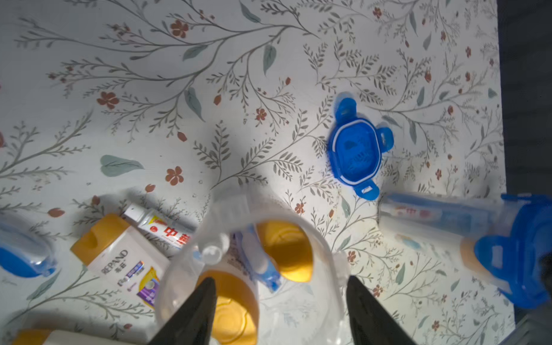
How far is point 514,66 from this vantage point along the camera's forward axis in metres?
0.41

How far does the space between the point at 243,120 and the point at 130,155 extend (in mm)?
110

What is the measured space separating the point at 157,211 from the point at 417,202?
0.956 feet

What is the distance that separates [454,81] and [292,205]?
0.35m

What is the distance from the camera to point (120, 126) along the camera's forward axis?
18.0cm

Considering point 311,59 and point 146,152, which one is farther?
point 311,59

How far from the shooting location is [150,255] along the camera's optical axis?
17.3cm

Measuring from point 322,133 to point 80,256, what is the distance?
25.6 centimetres

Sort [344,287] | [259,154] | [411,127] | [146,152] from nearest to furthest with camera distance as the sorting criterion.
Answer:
1. [146,152]
2. [259,154]
3. [344,287]
4. [411,127]

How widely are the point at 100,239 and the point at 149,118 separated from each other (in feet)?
0.34

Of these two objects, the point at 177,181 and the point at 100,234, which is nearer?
the point at 100,234

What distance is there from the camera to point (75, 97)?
169 millimetres

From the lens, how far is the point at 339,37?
0.843ft

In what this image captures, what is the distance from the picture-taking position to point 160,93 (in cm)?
19.0

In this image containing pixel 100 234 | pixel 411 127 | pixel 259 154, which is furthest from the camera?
pixel 411 127

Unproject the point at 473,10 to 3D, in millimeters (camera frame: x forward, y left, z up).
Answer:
(350, -349, 267)

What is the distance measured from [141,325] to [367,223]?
285mm

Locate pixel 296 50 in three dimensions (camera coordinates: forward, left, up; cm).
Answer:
(23.7, -2.4, 13.4)

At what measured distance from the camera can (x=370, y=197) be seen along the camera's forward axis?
0.893 feet

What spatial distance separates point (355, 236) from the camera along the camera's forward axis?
0.919 feet

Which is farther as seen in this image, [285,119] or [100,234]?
[285,119]

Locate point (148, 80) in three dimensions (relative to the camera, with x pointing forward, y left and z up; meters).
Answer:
(0.186, 0.117, 0.079)

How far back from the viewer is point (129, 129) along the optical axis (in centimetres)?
18.2
